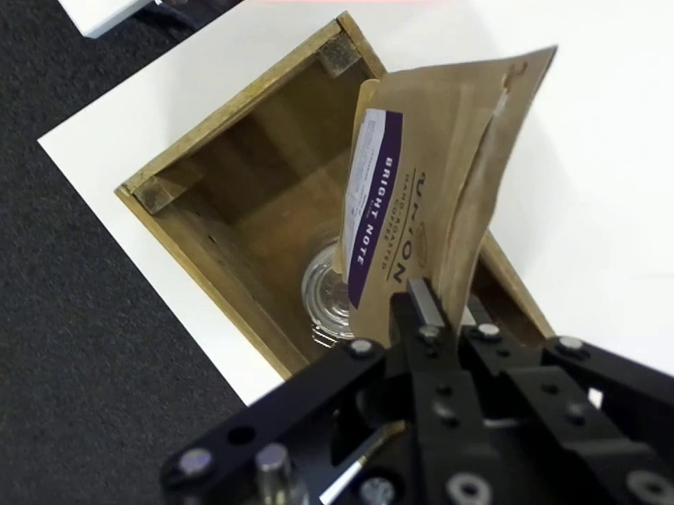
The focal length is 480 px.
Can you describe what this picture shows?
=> A black gripper is holding a brown coffee bag over an open wooden box with a clear glass item inside, on a white surface.
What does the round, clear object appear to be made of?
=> Clear glass or plastic
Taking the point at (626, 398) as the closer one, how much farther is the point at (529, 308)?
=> 31 cm
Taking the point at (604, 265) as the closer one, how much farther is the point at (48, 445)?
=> 100 cm
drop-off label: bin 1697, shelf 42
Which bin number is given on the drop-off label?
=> Bin 1697
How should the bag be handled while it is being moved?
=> Grip it firmly but gently so that it doesn't slip or tear.
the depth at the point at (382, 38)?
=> 47 cm
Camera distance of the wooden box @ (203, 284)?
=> 40 cm
